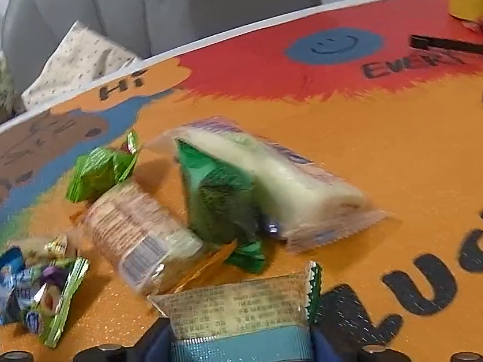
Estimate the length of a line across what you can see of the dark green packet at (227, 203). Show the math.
Physical span ≈ 3.1 cm
Edge pixels: (187, 211), (254, 199)
Apparent span = √((254 - 187)² + (211 - 199)²) = 68 px
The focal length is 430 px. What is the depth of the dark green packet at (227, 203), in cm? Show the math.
Depth = focal length × physical span / apparent span = 430 × 3.1 / 68 = 19.6 cm
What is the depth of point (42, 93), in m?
0.851
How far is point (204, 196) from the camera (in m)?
0.189
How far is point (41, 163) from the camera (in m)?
0.341
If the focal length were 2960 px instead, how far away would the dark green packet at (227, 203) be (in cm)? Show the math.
Depth = focal length × physical span / apparent span = 2960 × 3.1 / 68 = 134.9 cm
